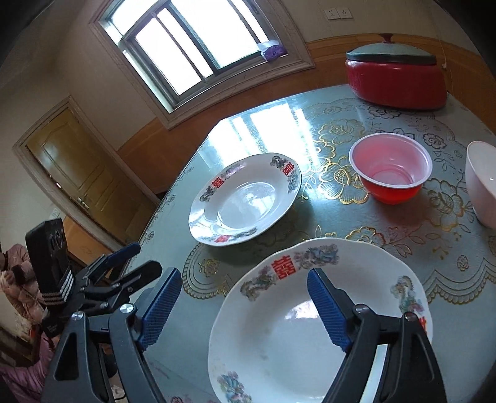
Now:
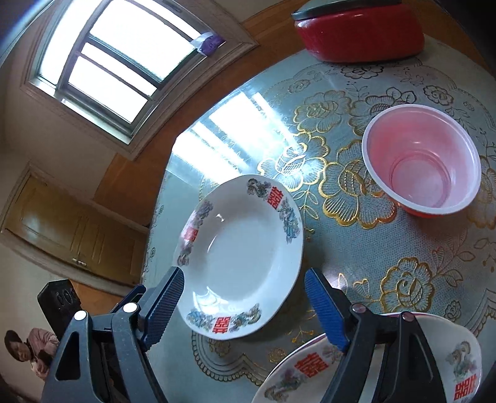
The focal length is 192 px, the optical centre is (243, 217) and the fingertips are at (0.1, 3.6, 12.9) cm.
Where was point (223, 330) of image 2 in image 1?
[223, 241]
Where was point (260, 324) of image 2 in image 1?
[255, 235]
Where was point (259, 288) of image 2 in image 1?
[258, 221]
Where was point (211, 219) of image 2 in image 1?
[236, 177]
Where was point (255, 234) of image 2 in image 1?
[266, 191]
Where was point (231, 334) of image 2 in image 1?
[229, 242]
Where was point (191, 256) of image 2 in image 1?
[212, 197]
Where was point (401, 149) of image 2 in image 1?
[382, 162]
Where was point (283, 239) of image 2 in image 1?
[285, 192]
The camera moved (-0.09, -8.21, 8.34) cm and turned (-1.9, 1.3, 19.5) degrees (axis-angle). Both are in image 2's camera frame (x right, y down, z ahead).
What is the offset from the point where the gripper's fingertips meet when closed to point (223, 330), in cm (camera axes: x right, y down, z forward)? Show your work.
In image 1: (223, 241)
Lens distortion: too large to triangulate
Estimated depth ≈ 16.8 cm
Right of the camera ≈ -2.1 cm
Down from the camera ≈ 11.5 cm
From the fingertips = (right, down, depth) − fingertips = (-2.1, 11.5, 16.8) − (0.1, 3.6, 12.9) = (-2.2, 7.9, 3.9) cm
Between the fingers? no
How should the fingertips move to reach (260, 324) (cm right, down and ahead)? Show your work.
In image 1: (255, 235)
Lens distortion: too large to triangulate
Estimated depth ≈ 14.5 cm
Right of the camera ≈ 1.5 cm
Down from the camera ≈ 9.2 cm
From the fingertips = (right, down, depth) − fingertips = (1.5, 9.2, 14.5) − (0.1, 3.6, 12.9) = (1.4, 5.6, 1.6) cm
Between the fingers? no
